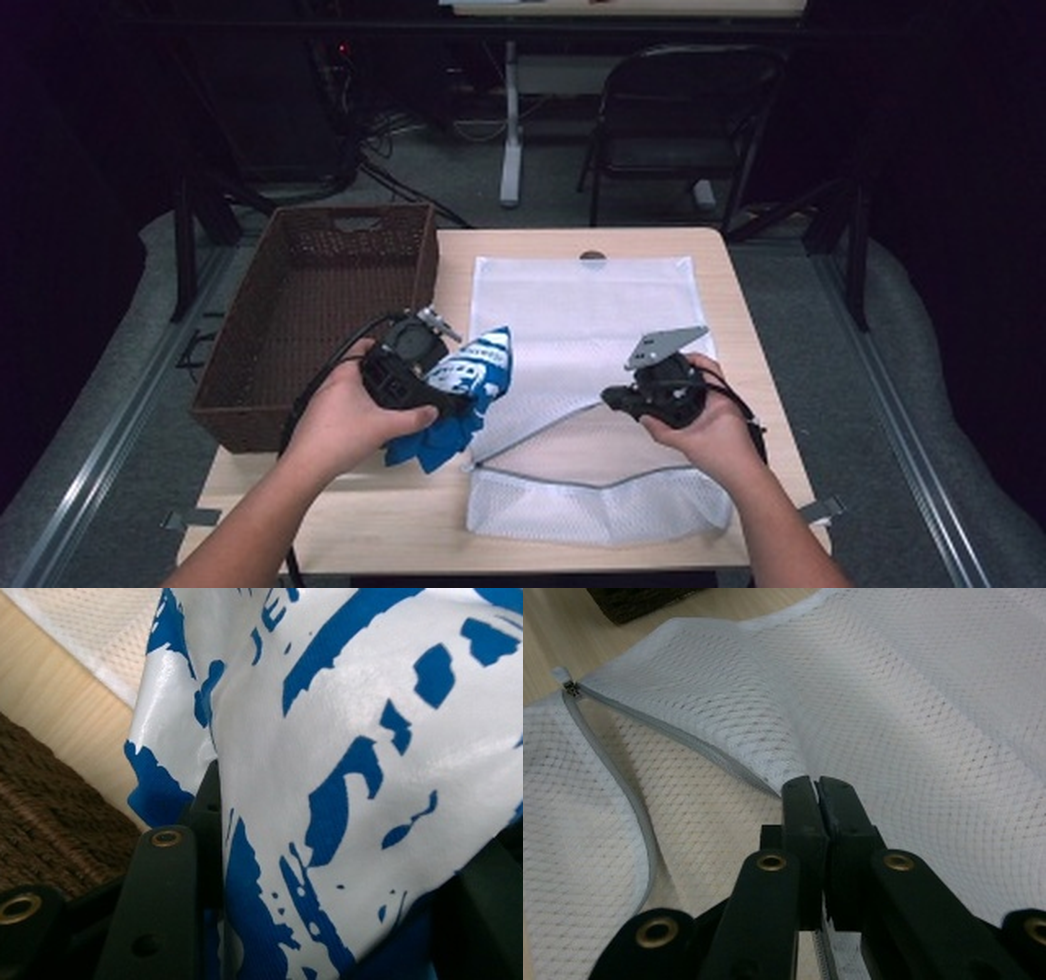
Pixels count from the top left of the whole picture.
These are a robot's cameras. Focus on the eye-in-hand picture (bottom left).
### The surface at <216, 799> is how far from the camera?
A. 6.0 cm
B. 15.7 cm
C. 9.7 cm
C. 9.7 cm

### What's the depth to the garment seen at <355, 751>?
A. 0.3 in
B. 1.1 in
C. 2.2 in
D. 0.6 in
C. 2.2 in

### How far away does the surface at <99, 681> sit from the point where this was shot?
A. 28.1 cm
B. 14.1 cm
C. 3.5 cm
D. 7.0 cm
A. 28.1 cm

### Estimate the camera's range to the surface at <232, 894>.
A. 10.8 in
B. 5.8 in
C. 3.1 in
C. 3.1 in

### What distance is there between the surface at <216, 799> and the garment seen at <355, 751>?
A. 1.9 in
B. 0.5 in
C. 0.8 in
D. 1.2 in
A. 1.9 in

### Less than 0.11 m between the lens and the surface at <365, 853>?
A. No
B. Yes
B. Yes

